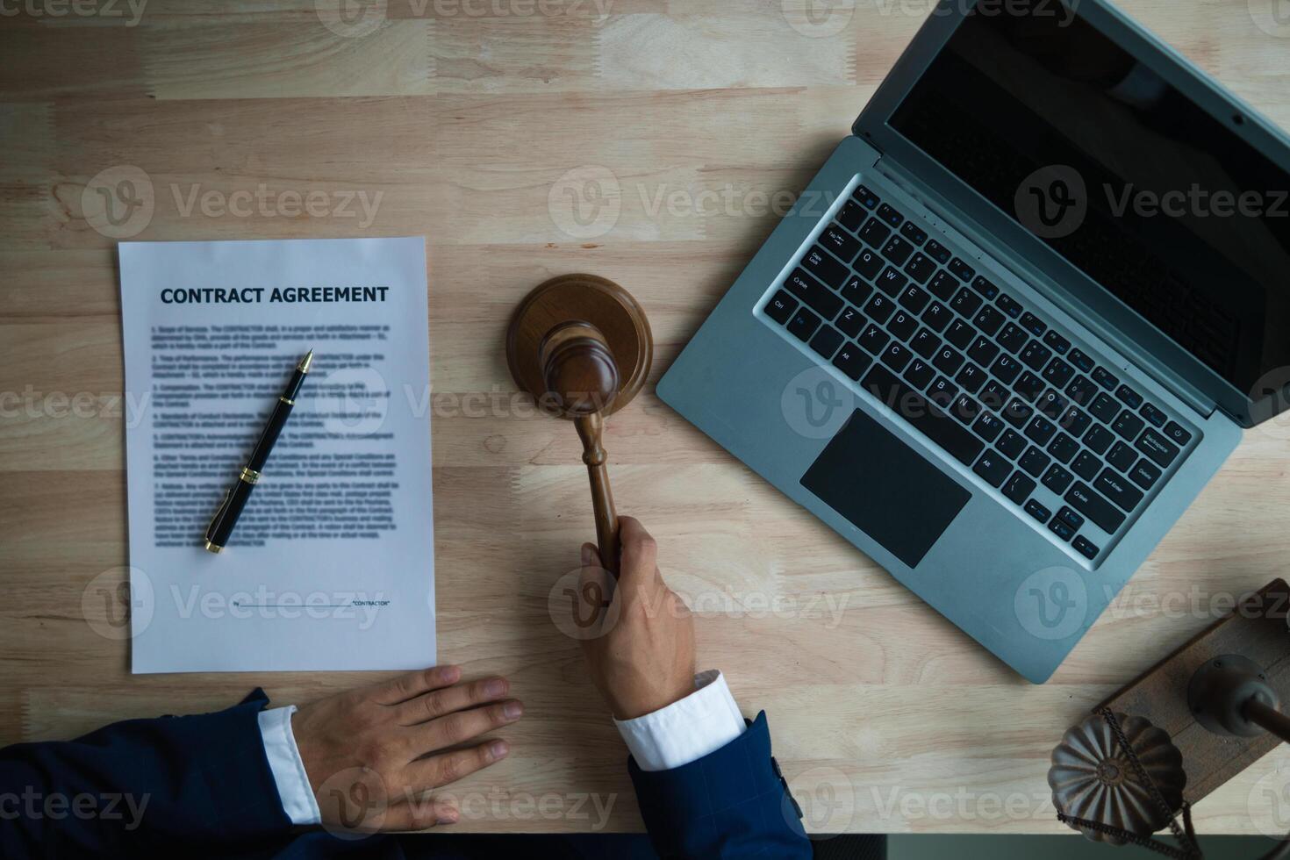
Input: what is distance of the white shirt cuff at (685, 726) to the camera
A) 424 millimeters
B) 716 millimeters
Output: B)
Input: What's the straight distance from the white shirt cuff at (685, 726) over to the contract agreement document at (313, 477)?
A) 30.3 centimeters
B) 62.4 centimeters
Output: A)
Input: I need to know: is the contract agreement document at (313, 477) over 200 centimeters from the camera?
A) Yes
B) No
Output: B)
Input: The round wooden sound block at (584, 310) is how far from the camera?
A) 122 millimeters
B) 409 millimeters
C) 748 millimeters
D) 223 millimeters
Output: C)
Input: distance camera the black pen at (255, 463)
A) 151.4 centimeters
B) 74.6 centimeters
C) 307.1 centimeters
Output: B)
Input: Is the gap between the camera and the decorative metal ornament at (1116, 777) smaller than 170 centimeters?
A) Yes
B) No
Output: A)
